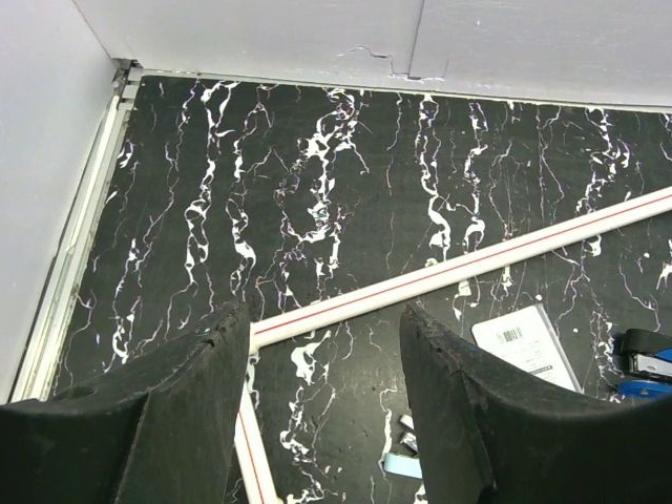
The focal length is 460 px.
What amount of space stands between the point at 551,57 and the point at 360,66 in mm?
226

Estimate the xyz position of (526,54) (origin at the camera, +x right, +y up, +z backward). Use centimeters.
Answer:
(22.3, 23.2, -53.3)

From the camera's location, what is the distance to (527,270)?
497 millimetres

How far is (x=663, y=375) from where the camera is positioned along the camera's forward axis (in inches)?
17.23

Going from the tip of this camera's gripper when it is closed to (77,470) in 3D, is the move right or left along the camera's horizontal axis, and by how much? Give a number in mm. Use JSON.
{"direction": "left", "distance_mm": 26}

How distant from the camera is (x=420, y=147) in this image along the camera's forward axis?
21.72 inches

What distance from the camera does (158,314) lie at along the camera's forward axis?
0.481 m

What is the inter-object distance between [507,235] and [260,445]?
1.122 feet

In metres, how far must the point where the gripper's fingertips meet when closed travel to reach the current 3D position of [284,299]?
0.343

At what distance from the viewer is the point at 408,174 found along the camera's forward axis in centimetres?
53.9

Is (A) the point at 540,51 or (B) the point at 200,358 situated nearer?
(B) the point at 200,358

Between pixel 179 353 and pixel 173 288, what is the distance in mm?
420

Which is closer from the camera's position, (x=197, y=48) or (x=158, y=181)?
(x=158, y=181)

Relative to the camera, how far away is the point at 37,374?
469mm

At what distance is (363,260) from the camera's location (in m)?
0.502

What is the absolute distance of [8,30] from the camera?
17.29 inches

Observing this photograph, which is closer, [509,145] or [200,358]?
[200,358]

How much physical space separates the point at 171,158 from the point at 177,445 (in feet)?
1.711

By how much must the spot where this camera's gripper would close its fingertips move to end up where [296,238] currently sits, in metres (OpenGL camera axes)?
(-0.040, 0.034, -0.361)

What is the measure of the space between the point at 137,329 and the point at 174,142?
9.11 inches

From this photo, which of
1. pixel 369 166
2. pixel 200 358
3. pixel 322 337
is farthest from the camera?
pixel 369 166

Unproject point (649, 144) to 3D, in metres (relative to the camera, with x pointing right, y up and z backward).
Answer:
(0.382, 0.131, -0.553)

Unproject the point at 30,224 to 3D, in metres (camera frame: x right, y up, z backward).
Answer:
(-0.343, 0.031, -0.501)

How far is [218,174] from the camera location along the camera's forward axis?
53.9 cm

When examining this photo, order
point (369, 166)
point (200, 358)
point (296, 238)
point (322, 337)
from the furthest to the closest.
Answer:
point (369, 166)
point (296, 238)
point (322, 337)
point (200, 358)

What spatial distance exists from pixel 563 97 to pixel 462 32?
16.6 cm

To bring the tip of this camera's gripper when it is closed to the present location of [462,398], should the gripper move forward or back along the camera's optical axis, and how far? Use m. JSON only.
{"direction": "back", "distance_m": 0.070}
